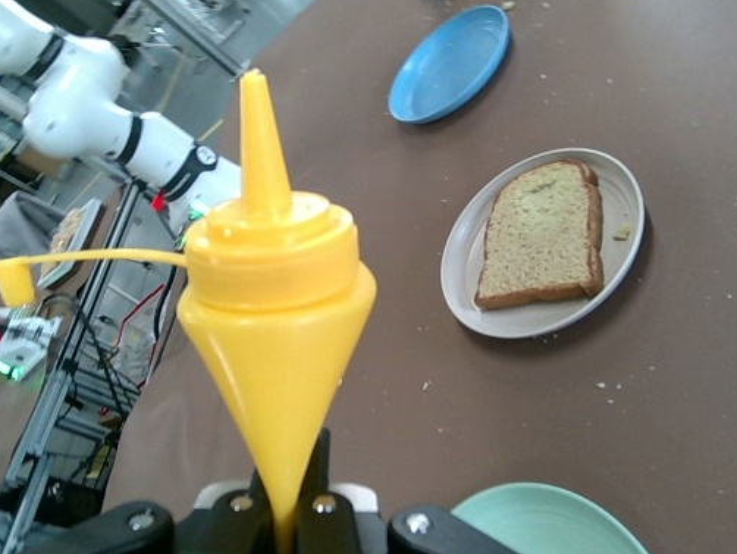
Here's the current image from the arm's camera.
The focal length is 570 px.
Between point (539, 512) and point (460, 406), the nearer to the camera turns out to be point (539, 512).
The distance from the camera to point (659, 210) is 47.8 cm.
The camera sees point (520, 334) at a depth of 48.7 cm.
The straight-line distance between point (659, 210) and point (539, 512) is 26.0 cm.
